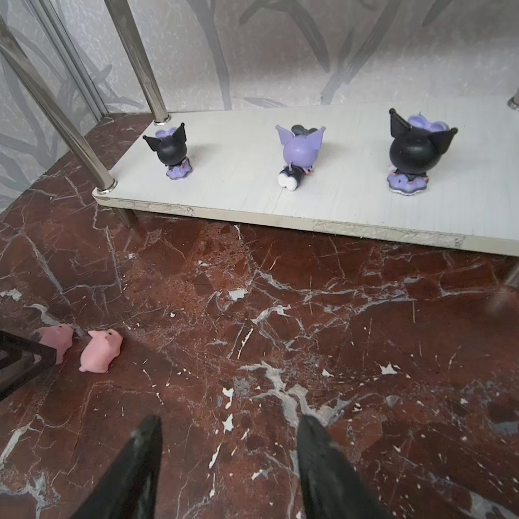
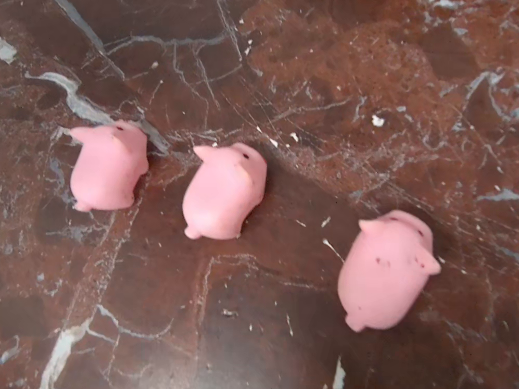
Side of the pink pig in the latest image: right.
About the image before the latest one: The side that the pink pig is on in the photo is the left.
